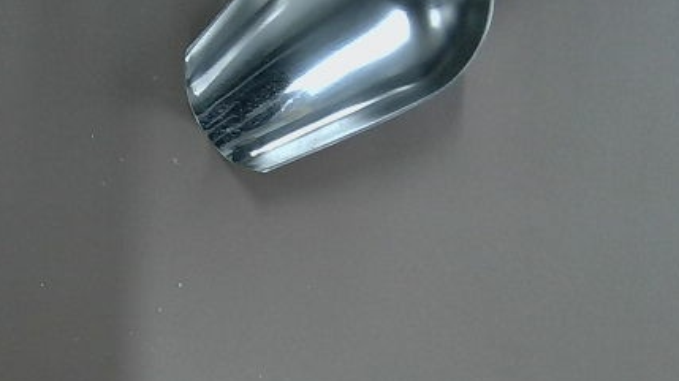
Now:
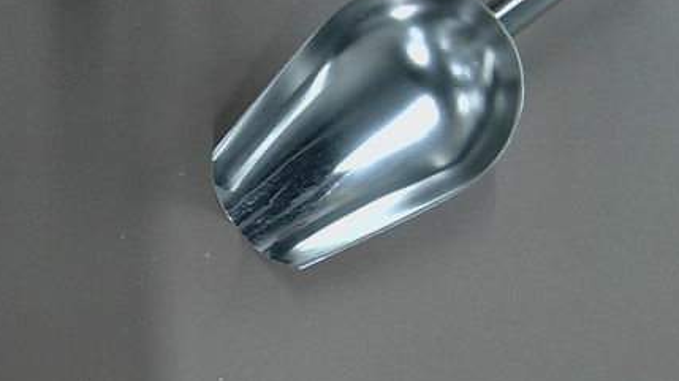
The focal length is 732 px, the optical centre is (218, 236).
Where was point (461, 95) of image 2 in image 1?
[433, 10]
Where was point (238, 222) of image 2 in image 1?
[206, 127]
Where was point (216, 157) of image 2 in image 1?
[187, 58]
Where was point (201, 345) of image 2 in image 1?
[162, 249]
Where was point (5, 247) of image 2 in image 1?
out of view
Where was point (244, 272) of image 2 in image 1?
[210, 178]
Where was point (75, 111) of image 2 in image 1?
[53, 8]
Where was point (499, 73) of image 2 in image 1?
out of view
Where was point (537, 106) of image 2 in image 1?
[507, 35]
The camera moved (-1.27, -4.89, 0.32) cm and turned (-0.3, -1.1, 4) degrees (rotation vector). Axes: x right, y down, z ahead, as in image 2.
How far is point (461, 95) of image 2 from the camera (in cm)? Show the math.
Same point in image 1: (433, 10)
Lens distortion: small
Without the rotation = (433, 10) rotated by (0.3, 1.1, -4) degrees = (432, -11)
Shift in y = -11 - 95 = -106 px
Pixels from centre = -11 - 236 = -247 px
Depth = (focal length · move down - pixels from centre · move ahead) / shift = (732 · (-4.89) - (-247) · 0.32) / (-106) = (-3579.48 - (-79.04)) / (-106) = -3500.44 / (-106) = 33.0 cm
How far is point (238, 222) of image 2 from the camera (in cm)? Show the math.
Same point in image 1: (206, 127)
Lens distortion: small
Without the rotation = (206, 127) rotated by (0.3, 1.1, -4) degrees = (212, 124)
Shift in y = 124 - 222 = -98 px
Pixels from centre = 124 - 236 = -112 px
Depth = (focal length · move down - pixels from centre · move ahead) / shift = (732 · (-4.89) - (-112) · 0.32) / (-98) = (-3579.48 - (-35.84)) / (-98) = -3543.64 / (-98) = 36.2 cm
